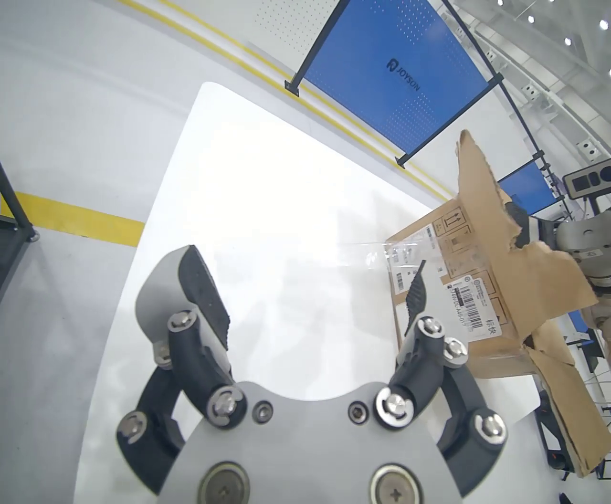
What's the z-distance of the surface at (184, 337) from the camera (mm)? -> 73mm
Which lies at a shorter distance from the camera: the surface at (240, 173) or the surface at (549, 106)? -> The surface at (240, 173)
nearer the camera? the surface at (350, 207) or the surface at (196, 53) -> The surface at (350, 207)
What's the depth of the surface at (311, 388) in this frame (mm)? -> 247mm
quick q: the surface at (112, 58) under 400mm from the cam? True or false? -> False
How far apart are the surface at (240, 173) and the surface at (350, 207) in real space, point to point (mm)? -> 222mm
How far are the surface at (184, 337) and the surface at (196, 53) from each other (mm)? -> 2062mm
